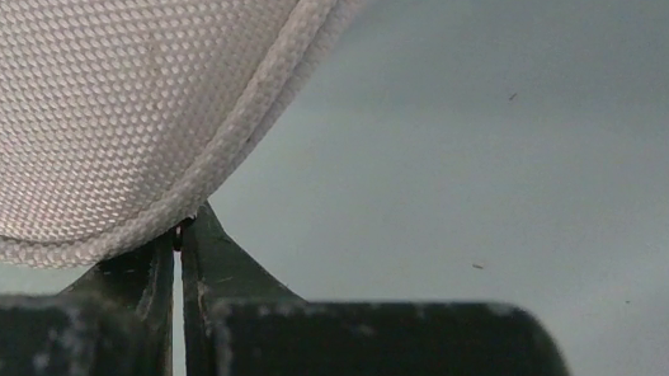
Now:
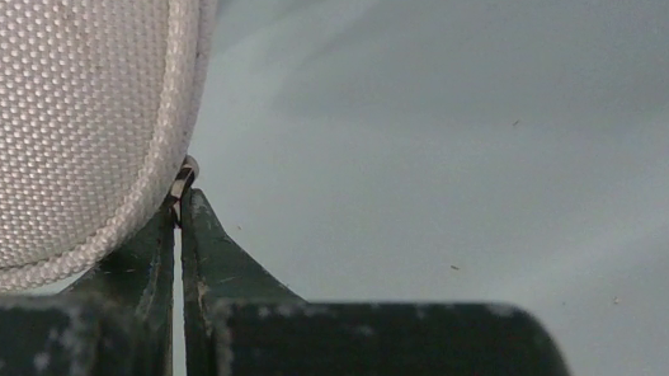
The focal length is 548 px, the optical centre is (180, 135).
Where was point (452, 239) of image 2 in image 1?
[478, 235]
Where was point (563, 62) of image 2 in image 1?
[567, 18]
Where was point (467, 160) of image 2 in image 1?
[475, 144]
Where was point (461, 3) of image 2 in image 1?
out of view
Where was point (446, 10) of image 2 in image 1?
out of view
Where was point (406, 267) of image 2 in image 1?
[431, 271]
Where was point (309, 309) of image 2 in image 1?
on the gripper
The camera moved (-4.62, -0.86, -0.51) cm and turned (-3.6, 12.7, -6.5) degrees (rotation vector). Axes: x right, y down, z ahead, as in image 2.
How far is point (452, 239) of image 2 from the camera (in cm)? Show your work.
Same point in image 1: (478, 235)
Lens distortion: small
Without the rotation = (478, 235) rotated by (3.6, -12.7, 6.5) degrees = (324, 216)
Parallax in x = 324 - 452 = -128 px
Pixels from centre = 324 - 180 = 144 px
Depth = (focal length · move right - pixels from centre · move ahead) / parallax = (548 · (-4.62) - 144 · (-0.51)) / (-128) = (-2531.76 - (-73.44)) / (-128) = -2458.32 / (-128) = 19.2 cm
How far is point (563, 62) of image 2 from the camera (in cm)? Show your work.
Same point in image 1: (567, 18)
Lens distortion: small
Without the rotation = (567, 18) rotated by (3.6, -12.7, 6.5) degrees = (422, 31)
Parallax in x = 422 - 563 = -141 px
Pixels from centre = 422 - 180 = 242 px
Depth = (focal length · move right - pixels from centre · move ahead) / parallax = (548 · (-4.62) - 242 · (-0.51)) / (-141) = (-2531.76 - (-123.42)) / (-141) = -2408.34 / (-141) = 17.1 cm
